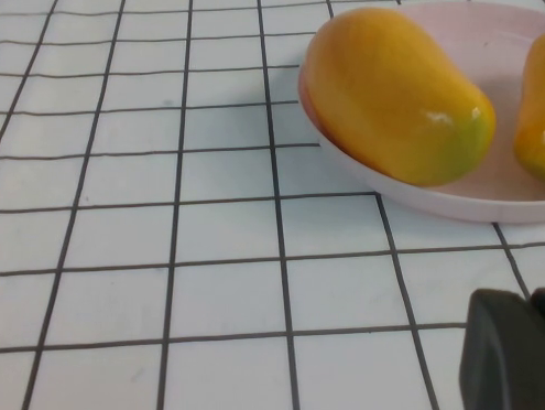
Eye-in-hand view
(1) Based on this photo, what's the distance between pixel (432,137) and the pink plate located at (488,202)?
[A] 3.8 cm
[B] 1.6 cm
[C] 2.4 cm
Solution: [A] 3.8 cm
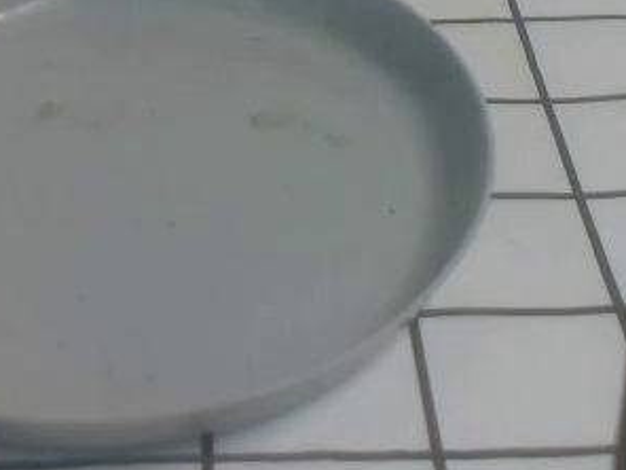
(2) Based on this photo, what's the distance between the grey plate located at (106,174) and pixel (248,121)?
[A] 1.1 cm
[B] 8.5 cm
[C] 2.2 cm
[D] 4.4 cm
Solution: [D] 4.4 cm
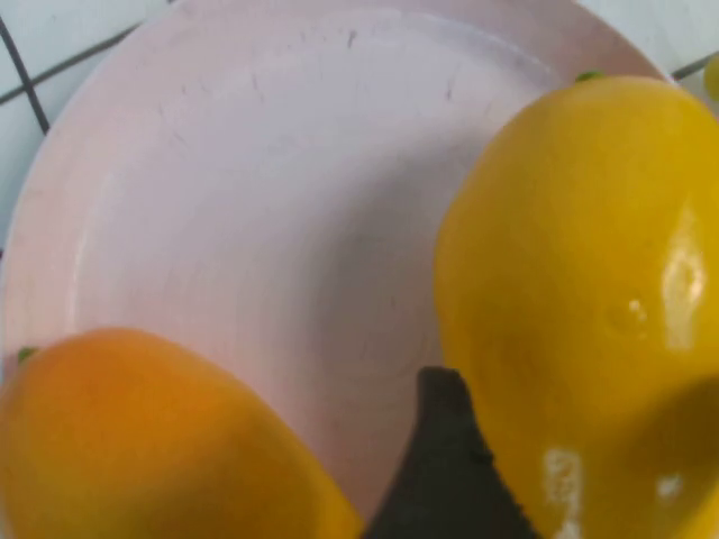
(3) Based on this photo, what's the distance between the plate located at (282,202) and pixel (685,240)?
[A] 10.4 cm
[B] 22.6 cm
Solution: [A] 10.4 cm
